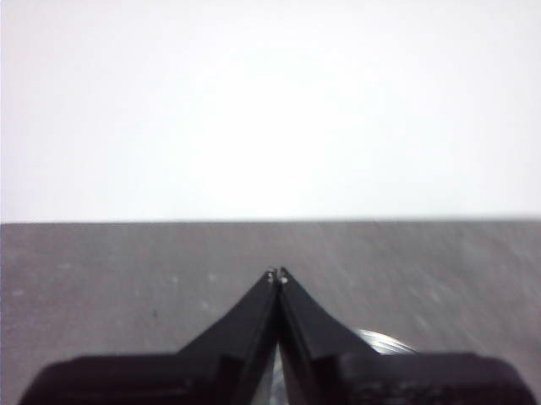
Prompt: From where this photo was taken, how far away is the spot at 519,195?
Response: 976 mm.

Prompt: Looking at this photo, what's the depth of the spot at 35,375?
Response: 470 mm.

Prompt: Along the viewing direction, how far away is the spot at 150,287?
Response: 632 mm.

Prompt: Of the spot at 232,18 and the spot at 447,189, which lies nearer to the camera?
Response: The spot at 232,18.

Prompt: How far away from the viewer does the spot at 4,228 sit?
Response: 723 mm.

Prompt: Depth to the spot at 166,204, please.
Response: 812 mm.

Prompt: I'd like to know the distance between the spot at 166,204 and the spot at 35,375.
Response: 406 mm.

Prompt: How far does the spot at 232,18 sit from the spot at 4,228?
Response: 574 mm.

